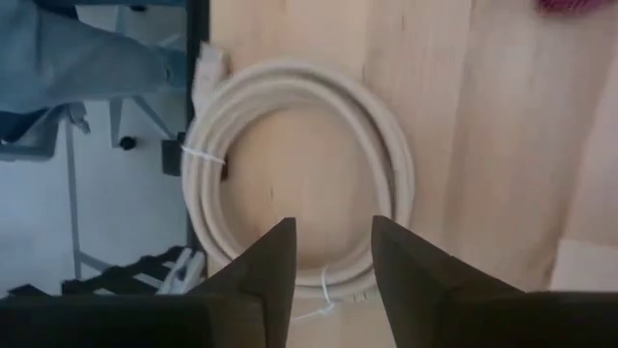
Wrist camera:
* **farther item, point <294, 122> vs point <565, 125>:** point <294, 122>
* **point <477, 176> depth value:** 14.2 cm
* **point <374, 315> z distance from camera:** 17.3 cm
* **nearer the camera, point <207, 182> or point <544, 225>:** point <544, 225>
